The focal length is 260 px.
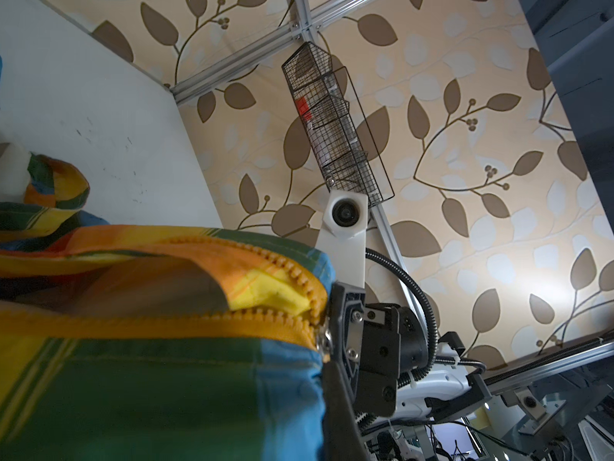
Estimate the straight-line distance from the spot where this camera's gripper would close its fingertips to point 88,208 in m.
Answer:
0.416

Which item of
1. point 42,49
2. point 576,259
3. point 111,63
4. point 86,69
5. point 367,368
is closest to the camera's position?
point 367,368

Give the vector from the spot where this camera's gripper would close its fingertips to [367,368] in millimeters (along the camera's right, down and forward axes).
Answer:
(40, 42, 89)

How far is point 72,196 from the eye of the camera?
1.008 feet

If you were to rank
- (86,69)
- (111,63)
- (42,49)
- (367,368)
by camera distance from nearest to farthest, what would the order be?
1. (367,368)
2. (42,49)
3. (86,69)
4. (111,63)

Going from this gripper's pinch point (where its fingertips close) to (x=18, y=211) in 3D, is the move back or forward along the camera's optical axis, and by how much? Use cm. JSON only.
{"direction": "forward", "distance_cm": 15.0}

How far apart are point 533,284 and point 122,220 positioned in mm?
930

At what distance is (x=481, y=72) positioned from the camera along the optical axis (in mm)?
655

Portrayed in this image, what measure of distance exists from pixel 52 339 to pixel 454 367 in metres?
0.449

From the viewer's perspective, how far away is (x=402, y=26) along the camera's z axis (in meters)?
0.683

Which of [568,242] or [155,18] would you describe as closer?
[155,18]

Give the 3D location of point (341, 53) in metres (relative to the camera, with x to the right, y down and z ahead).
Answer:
(0.098, -0.461, 0.709)

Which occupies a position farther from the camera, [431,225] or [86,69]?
[431,225]

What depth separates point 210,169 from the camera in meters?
0.790

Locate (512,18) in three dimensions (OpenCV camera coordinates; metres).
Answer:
(0.538, -0.516, 0.640)

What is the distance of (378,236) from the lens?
2.319ft

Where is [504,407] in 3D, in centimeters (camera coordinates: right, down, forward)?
(53.5, 44.7, 66.4)

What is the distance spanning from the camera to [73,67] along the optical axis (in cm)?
43.9

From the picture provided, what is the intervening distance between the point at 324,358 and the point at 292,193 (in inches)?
26.70

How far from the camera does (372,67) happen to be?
698mm

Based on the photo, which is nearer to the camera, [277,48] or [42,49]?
[42,49]

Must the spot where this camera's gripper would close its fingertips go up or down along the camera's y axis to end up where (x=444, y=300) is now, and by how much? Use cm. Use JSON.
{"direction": "down", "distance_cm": 13.0}

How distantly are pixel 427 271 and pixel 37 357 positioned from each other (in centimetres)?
74.1

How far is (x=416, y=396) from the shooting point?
0.365 metres

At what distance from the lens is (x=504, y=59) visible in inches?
25.42

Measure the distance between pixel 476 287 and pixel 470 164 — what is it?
1.015ft
